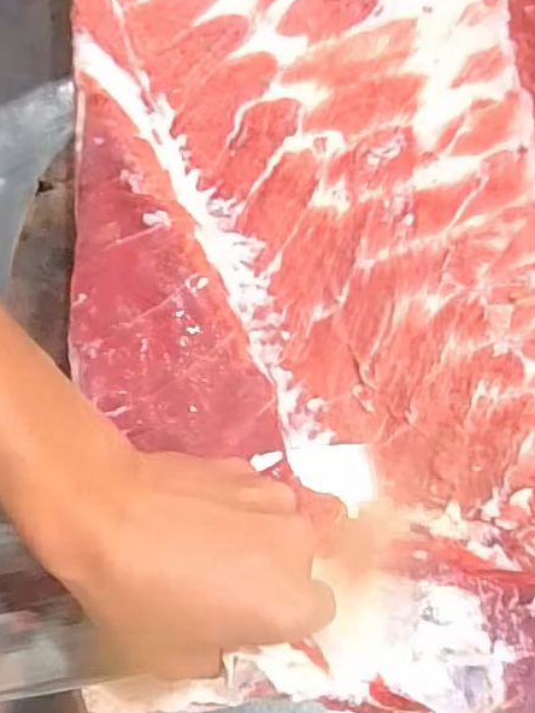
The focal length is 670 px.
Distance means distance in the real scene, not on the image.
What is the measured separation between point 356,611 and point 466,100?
297 millimetres

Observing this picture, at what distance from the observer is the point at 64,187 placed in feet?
1.402

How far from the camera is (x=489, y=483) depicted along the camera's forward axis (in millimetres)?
369

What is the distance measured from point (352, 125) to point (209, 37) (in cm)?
10.2

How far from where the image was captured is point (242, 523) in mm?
242

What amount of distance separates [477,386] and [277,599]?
200 mm

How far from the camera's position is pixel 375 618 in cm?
31.5

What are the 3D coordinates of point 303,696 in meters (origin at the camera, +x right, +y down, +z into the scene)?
(0.014, 0.141, 0.269)

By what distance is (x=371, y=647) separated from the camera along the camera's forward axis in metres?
0.304

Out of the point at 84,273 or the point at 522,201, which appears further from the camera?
the point at 522,201

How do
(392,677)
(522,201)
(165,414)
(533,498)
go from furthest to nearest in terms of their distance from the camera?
(522,201)
(533,498)
(165,414)
(392,677)

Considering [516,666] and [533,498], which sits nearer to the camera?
[516,666]

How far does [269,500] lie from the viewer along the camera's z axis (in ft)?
0.833

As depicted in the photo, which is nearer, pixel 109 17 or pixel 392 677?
pixel 392 677

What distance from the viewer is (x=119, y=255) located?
34.5 centimetres

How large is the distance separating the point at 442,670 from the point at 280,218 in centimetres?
24.4

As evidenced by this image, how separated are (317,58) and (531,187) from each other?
143 millimetres

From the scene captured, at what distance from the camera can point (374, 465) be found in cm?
36.9

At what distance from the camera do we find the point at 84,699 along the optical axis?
1.002 feet

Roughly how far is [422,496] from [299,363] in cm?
9.7

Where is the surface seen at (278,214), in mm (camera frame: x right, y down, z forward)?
(3, -76, 388)

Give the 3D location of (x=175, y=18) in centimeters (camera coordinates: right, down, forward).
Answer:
(-5.9, -20.0, 42.1)

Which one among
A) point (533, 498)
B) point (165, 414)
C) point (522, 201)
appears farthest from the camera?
point (522, 201)
